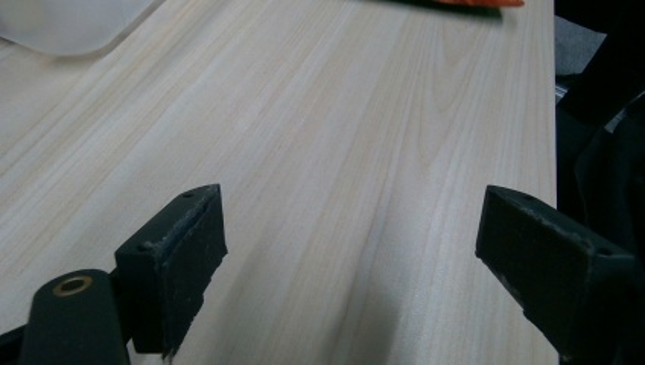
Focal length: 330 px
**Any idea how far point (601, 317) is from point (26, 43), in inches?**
8.4 inches

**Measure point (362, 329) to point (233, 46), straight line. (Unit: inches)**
5.9 inches

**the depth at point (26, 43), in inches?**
5.5 inches

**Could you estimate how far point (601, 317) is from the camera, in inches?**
2.5 inches

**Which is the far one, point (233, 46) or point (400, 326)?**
point (233, 46)

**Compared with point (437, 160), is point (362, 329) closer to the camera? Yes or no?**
yes

